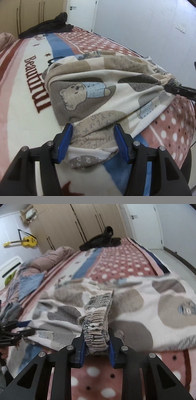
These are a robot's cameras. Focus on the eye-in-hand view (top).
From the camera, how far is the pants @ (94, 93), in inches? Roughly is fine. Leave out the unit.
Answer:
5
farther from camera: point (45, 89) than point (26, 122)? Write 1 for yes and 0 for no.
Answer:
1
Guess how far point (18, 71) is from the lens. (in inches) Roughly is fine. Leave out the unit.
Answer:
8
Is it point (109, 75) or point (133, 109) that's farther from the camera?
Answer:
point (109, 75)
camera to point (155, 89) distance pls
(in inches) Roughly is fine. Leave out the unit.
Answer:
6
Estimate the camera's range to point (54, 66). (in inches) Roughly is fine. Leave out the unit.
Answer:
6
How far do you reckon point (133, 109) is from point (18, 71), in inches? Roughly is fine. Leave out the unit.
Answer:
13
